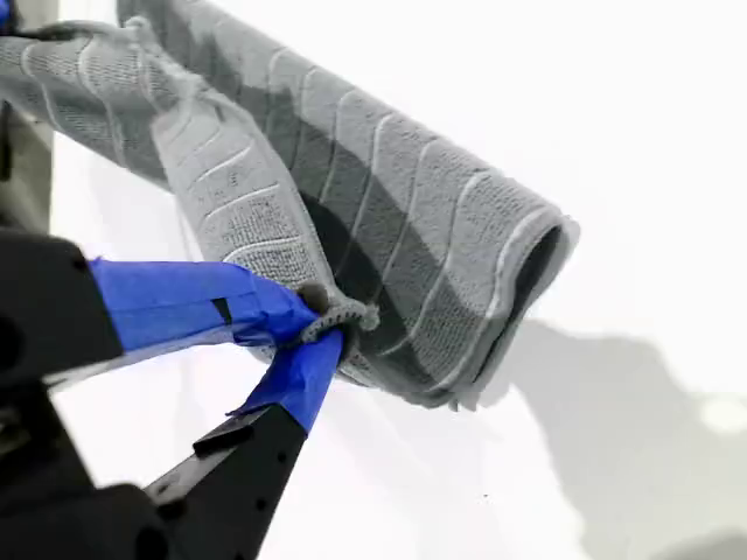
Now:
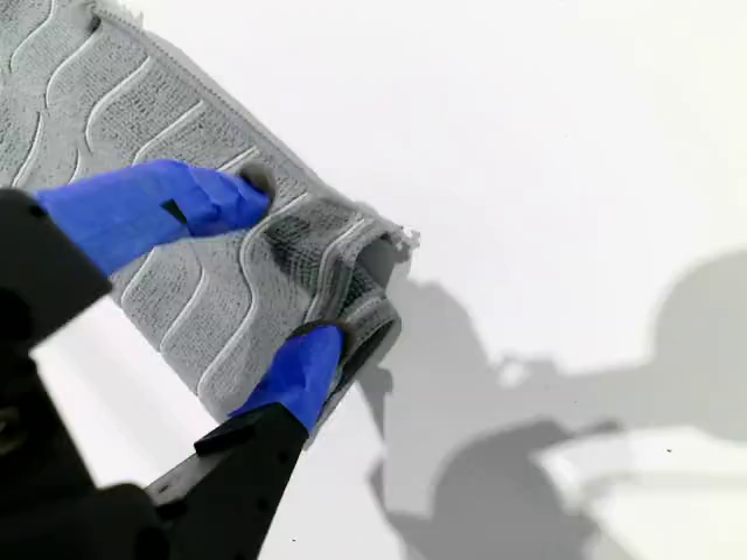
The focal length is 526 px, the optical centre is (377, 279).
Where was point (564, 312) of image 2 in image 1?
out of view
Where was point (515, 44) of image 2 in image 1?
out of view
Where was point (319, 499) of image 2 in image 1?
[542, 471]
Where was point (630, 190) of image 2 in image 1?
out of view
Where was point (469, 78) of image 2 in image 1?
out of view
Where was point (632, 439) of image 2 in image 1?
out of view
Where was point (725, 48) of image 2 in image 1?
out of view
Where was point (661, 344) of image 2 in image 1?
out of view
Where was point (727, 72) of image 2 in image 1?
out of view
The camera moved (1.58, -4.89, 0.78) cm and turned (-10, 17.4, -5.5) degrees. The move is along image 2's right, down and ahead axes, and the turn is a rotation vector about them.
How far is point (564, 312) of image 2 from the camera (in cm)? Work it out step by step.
Same point in image 1: out of view, so can't triangulate
Depth ≈ 15.1 cm
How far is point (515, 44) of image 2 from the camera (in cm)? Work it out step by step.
Same point in image 1: out of view, so can't triangulate
Depth ≈ 14.1 cm
